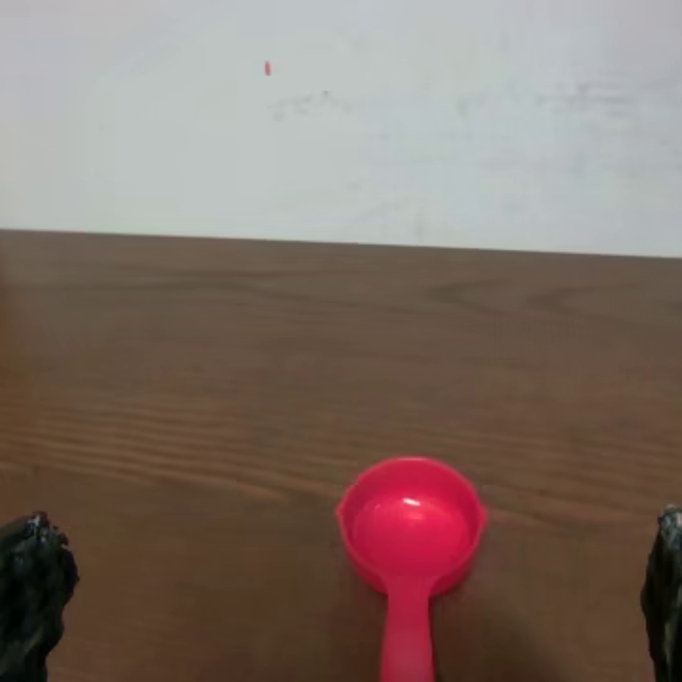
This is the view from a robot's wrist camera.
fingertip-to-red scoop at (412, 531) distance = 8.1 in.
